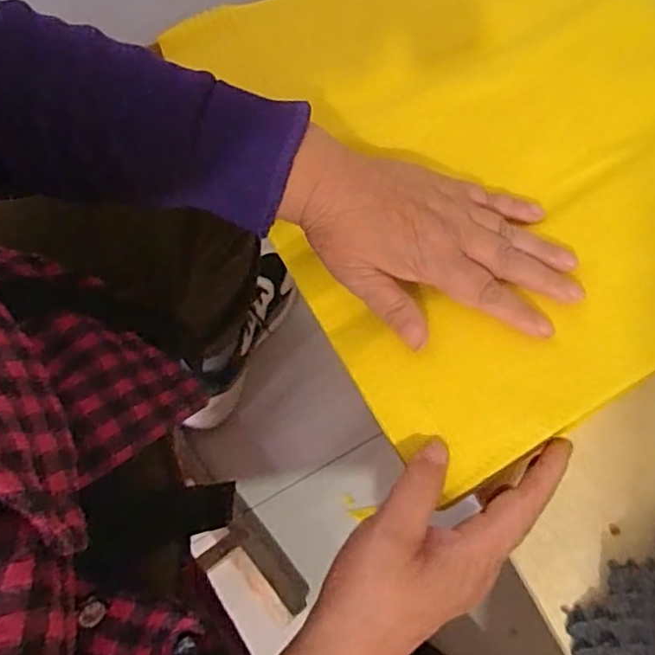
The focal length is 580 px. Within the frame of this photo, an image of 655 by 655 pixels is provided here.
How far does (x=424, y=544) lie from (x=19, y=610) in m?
0.156

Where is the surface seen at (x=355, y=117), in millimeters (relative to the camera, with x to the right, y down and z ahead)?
(19, -139, 369)

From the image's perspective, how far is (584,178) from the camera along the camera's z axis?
337 mm

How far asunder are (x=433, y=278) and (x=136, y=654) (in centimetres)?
22.7

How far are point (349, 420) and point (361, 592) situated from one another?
521mm

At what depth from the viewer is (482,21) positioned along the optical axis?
37.8 cm

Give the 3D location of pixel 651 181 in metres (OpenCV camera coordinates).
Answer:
(0.199, -0.090, 0.327)

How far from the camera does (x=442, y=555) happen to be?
0.886 ft

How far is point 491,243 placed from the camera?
12.17 inches

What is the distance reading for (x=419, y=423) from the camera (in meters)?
0.307

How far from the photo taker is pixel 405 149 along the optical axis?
0.364m

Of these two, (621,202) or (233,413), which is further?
(233,413)

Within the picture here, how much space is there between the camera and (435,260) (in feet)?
1.004

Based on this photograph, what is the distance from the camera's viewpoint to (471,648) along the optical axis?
0.728 m

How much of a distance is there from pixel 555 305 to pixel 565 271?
0.021 metres

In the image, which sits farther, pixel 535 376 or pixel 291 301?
pixel 291 301

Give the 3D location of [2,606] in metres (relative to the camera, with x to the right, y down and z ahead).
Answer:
(-0.100, 0.086, 0.212)

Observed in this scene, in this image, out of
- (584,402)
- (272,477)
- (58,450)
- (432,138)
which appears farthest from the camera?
(272,477)

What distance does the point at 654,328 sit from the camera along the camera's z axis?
0.304 meters

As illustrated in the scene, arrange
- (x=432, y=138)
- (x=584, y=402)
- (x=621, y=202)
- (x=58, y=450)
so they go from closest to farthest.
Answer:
(x=58, y=450) < (x=584, y=402) < (x=621, y=202) < (x=432, y=138)

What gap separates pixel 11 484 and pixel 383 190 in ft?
0.690

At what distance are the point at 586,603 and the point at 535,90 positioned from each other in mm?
312
